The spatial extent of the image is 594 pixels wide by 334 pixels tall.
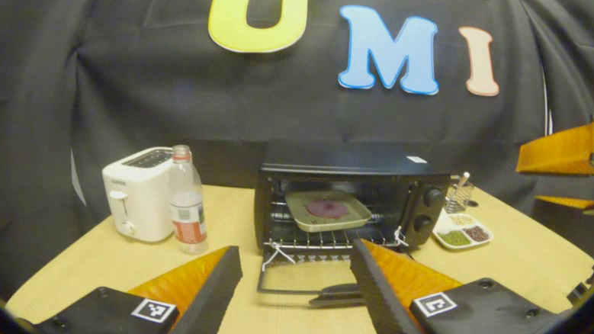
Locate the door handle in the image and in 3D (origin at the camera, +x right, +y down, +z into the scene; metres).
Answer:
[338,297], at (0.066, 0.232, 0.327)

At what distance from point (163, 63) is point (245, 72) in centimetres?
26.6

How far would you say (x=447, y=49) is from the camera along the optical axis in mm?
657

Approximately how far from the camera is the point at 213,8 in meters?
0.57

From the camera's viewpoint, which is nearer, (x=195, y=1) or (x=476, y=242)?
(x=476, y=242)

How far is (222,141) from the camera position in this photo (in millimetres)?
694

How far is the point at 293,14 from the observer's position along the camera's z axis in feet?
1.97

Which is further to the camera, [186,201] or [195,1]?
[195,1]

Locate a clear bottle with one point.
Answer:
(186, 210)

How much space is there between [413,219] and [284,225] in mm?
264

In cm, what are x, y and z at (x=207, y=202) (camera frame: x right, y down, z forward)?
(-24.5, 11.7, 64.1)

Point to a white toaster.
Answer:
[136, 203]

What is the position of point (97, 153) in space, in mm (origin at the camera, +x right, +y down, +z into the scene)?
(-691, -26, 639)

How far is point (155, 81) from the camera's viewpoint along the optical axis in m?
0.61

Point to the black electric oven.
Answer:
(351, 182)

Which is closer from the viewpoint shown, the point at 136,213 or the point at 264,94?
the point at 136,213

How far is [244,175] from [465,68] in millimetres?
902

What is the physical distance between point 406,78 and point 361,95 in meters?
0.17

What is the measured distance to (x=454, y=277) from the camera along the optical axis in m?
0.36

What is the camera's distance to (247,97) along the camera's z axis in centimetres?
66.1

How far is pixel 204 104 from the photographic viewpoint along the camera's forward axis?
2.140 ft
